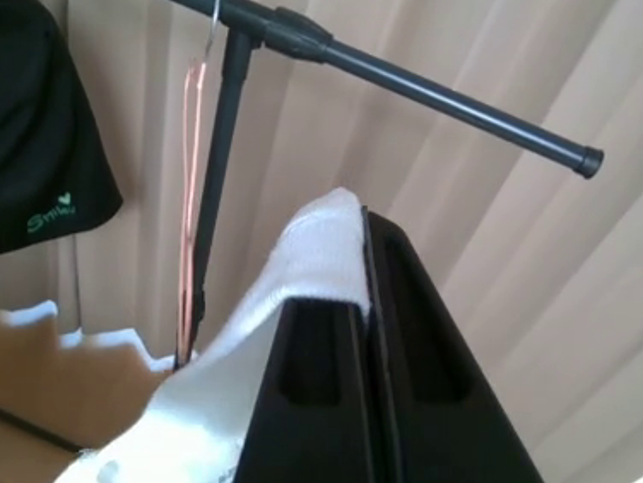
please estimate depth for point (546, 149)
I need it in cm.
44.0 cm, roughly.
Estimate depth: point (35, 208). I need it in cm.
88.5 cm or so.
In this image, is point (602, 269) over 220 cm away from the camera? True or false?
false
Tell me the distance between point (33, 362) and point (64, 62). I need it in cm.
About 99.0 cm apart.
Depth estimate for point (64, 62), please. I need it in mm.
Estimated at 740 mm.
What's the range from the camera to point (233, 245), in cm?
It's about 118.3 cm away.
